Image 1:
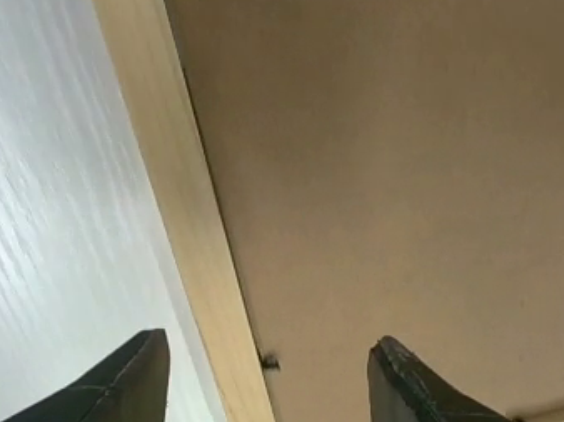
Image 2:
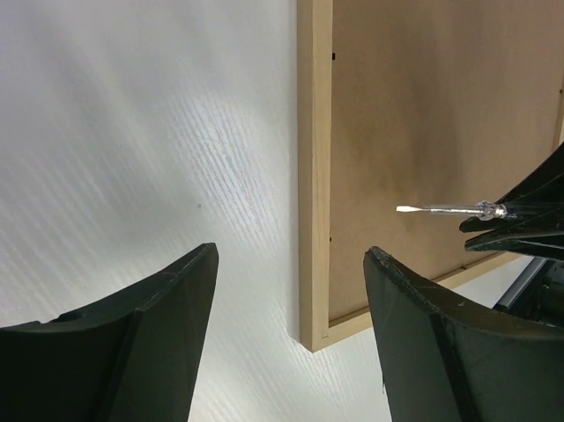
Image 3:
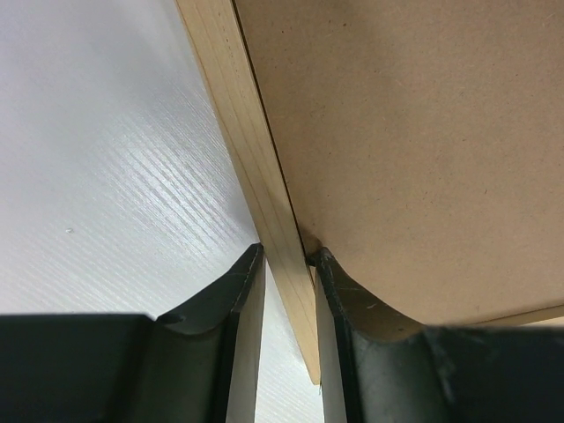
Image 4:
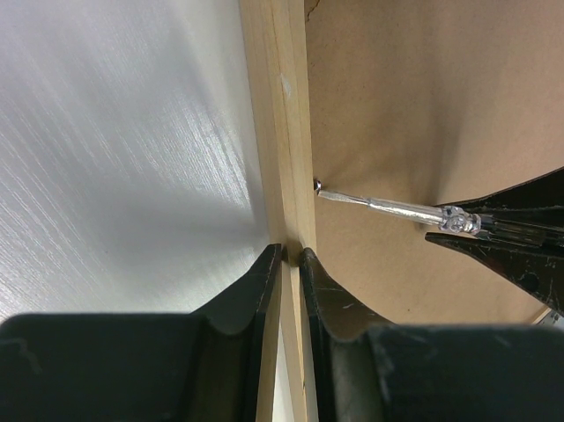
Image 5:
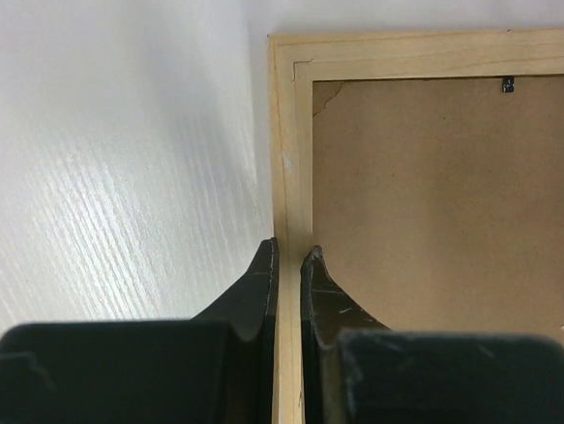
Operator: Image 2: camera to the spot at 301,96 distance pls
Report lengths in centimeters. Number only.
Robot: 21.8
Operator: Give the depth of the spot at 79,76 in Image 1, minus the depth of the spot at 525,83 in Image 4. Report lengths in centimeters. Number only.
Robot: -4.5
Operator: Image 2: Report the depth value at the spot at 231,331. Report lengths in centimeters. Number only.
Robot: 22.2
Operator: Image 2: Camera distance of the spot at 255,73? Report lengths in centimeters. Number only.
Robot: 19.8
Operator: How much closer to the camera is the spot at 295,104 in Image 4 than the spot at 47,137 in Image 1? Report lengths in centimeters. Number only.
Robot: 4.5
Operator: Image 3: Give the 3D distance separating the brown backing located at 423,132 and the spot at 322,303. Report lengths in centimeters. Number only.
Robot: 7.5
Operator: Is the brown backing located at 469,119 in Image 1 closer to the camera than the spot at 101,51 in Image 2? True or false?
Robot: False.
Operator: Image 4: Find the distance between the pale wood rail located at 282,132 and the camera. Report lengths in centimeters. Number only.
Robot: 12.3
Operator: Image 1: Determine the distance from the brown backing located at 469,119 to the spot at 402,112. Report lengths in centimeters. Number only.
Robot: 2.0
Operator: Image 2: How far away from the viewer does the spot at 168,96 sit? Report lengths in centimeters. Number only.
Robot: 17.4
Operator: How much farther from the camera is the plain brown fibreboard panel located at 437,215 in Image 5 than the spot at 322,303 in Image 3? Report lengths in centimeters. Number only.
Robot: 4.8
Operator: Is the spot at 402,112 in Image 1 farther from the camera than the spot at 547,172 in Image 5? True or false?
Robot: True.
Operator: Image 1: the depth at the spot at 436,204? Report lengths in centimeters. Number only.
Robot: 19.5
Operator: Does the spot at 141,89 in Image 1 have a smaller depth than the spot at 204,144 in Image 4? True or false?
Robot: False.
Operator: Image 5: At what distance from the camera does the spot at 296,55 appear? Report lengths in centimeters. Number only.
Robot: 12.7
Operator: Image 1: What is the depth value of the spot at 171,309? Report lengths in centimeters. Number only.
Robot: 19.9
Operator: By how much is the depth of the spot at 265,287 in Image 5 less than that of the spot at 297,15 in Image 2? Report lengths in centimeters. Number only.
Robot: 10.9
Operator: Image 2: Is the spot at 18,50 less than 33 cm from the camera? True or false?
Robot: True.
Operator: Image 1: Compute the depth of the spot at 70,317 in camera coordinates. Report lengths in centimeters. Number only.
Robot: 19.4
